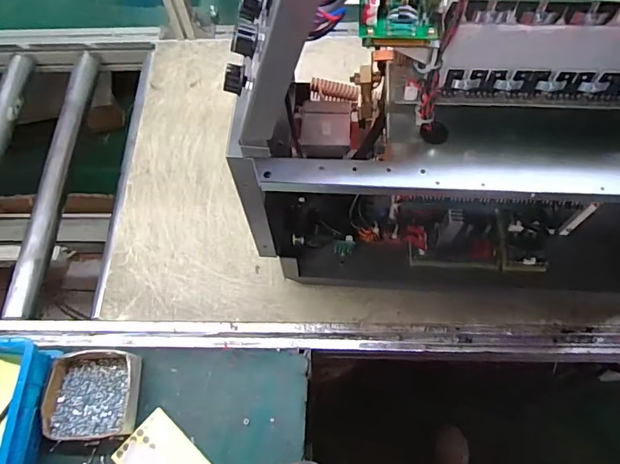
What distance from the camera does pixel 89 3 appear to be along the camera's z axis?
111.0cm

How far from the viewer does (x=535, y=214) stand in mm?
654

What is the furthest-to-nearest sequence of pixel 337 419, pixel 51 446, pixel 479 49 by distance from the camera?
pixel 337 419
pixel 51 446
pixel 479 49

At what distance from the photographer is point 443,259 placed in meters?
0.69

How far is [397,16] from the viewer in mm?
348

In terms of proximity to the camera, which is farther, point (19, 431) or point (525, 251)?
point (525, 251)

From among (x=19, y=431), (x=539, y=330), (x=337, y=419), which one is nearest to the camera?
(x=19, y=431)

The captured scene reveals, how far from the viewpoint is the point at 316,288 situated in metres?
0.72

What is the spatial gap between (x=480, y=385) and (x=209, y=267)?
92.9 cm

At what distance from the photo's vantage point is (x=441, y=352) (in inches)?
26.47

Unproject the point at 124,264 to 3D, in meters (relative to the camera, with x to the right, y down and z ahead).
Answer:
(-0.302, 0.053, 0.727)

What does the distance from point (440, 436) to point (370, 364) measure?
276 millimetres

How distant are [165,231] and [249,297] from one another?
0.19 meters

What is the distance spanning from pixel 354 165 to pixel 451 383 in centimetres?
100.3

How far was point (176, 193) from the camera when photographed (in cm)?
78.4

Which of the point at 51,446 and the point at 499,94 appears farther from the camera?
the point at 51,446

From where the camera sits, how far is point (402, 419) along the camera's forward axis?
1.24m

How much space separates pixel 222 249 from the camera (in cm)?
73.8

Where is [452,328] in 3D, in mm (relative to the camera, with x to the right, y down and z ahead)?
(217, 148, 682)

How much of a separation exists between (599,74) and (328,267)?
0.41 m

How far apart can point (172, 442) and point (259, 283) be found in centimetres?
25.7

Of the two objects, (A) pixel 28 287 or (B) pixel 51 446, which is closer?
(B) pixel 51 446

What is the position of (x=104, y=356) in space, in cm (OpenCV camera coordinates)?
(-28.2, 17.1, 60.7)
